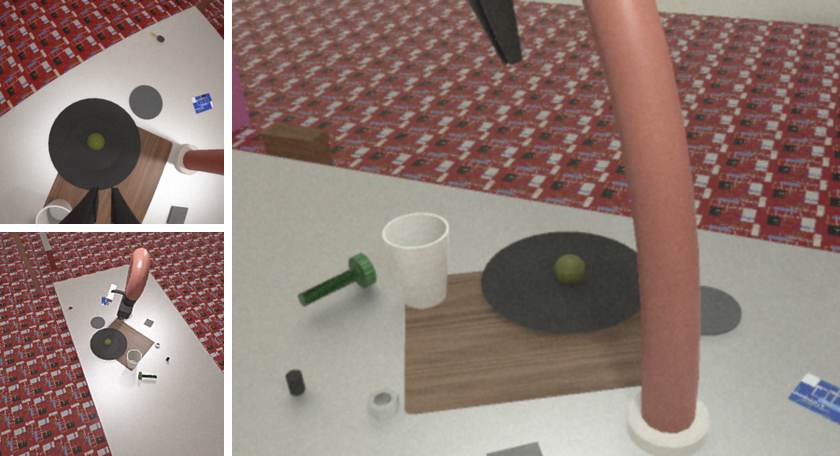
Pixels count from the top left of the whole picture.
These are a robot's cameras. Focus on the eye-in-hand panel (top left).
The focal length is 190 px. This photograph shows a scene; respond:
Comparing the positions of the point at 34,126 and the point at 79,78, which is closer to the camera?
the point at 34,126

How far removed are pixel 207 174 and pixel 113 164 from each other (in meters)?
0.311

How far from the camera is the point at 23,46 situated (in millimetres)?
1439

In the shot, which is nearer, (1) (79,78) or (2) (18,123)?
(2) (18,123)

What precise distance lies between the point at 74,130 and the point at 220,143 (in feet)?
1.552

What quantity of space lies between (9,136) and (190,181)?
20.89 inches

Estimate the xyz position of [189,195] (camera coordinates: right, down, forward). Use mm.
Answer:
(235, 253, 503)

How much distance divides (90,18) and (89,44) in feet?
0.983

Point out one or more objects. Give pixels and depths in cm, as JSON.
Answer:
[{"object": "coaster", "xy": [145, 102], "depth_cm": 53.3}, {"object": "key", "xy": [158, 37], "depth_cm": 59.3}, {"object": "tile", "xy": [177, 215], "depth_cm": 47.6}, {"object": "card", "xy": [202, 103], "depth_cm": 57.5}, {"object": "ball", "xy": [95, 141], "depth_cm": 44.2}, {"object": "cup", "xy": [54, 212], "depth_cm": 42.5}]

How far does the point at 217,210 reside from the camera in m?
0.508

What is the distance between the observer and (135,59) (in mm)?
562

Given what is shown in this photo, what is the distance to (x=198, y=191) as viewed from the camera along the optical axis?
0.511m

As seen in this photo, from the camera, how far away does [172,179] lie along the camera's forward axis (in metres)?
0.504

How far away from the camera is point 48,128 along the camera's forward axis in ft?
1.553

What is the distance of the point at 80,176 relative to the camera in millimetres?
452

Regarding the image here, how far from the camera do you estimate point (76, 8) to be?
161.0 cm

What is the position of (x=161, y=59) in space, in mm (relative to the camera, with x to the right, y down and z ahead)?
(160, -168, 579)
